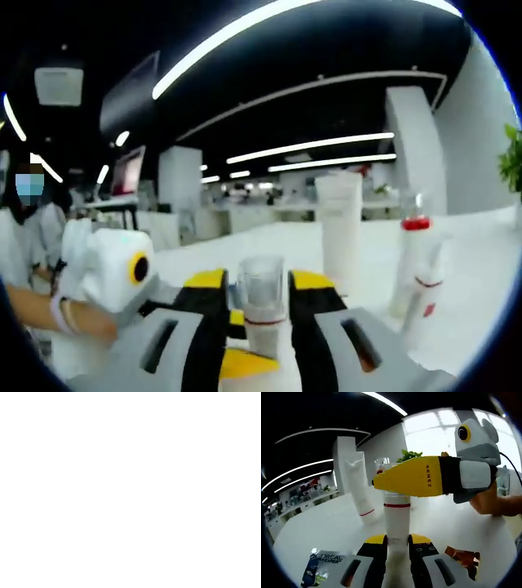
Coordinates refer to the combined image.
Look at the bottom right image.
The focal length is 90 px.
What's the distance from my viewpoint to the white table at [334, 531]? Seen from the camera, the white table at [334, 531] lies at a depth of 18.0 cm.
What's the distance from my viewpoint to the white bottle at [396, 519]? Seen from the camera, the white bottle at [396, 519] lies at a depth of 9.3 cm.
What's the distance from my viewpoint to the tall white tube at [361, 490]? Seen from the camera, the tall white tube at [361, 490] lies at a depth of 18.9 cm.
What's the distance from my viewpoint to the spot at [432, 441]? Seen from the camera, the spot at [432, 441] lies at a depth of 187.4 cm.
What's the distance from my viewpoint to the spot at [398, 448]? Seen from the camera, the spot at [398, 448] lies at a depth of 240.1 cm.
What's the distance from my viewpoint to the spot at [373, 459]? Seen from the camera, the spot at [373, 459] lies at a depth of 300.2 cm.
